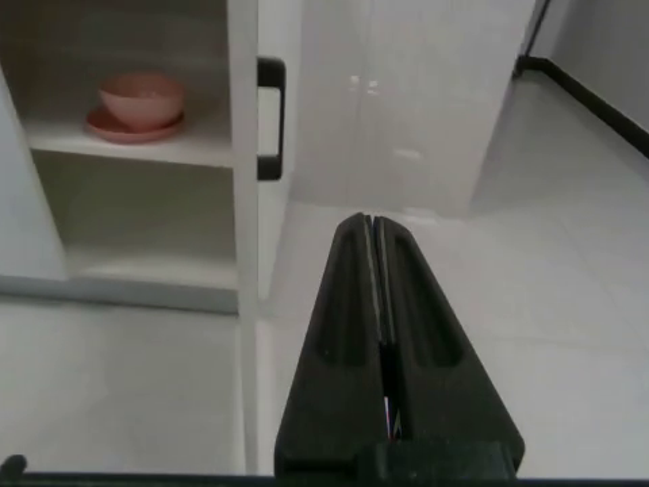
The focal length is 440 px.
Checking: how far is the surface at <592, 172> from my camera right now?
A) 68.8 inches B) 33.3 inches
A) 68.8 inches
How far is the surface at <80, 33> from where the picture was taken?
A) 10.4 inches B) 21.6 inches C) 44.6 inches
C) 44.6 inches
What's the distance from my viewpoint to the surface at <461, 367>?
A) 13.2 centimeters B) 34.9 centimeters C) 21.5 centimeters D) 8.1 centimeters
D) 8.1 centimeters
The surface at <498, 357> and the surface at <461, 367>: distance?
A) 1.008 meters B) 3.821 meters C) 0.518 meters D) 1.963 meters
A) 1.008 meters
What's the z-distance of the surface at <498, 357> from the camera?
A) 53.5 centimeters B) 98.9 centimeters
B) 98.9 centimeters
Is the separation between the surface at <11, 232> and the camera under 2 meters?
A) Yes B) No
A) Yes
